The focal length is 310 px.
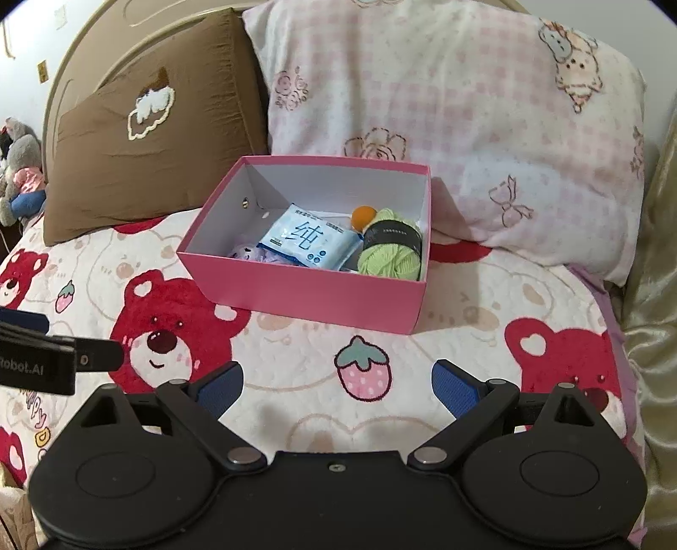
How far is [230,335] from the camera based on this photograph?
1.262 ft

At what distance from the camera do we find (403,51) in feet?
1.059

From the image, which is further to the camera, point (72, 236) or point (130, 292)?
point (72, 236)

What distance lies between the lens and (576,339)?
327 millimetres

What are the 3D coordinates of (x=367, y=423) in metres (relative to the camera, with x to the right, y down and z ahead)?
(0.032, 0.136, 0.308)

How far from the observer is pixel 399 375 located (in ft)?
1.109

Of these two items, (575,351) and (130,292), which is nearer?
(575,351)

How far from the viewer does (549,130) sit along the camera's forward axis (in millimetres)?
311

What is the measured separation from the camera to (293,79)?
39.0 centimetres

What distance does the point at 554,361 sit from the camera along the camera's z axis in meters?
0.316

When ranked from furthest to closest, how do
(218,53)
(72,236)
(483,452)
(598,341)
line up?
1. (72,236)
2. (218,53)
3. (598,341)
4. (483,452)

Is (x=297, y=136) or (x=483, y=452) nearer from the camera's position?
(x=483, y=452)

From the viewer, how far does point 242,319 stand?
0.399 meters

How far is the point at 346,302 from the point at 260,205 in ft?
0.912

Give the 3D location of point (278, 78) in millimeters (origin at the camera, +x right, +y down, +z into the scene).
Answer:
(-89, -327, 395)

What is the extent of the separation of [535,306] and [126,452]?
1.470 ft

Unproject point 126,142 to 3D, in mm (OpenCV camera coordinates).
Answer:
(-410, -293, 461)

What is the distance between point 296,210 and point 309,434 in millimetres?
293

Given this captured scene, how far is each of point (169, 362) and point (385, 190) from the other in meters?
0.381

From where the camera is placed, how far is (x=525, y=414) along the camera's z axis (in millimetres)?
80

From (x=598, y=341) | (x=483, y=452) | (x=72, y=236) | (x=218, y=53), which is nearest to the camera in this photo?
(x=483, y=452)

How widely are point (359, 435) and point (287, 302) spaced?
0.171 metres

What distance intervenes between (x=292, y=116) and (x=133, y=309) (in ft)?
1.270
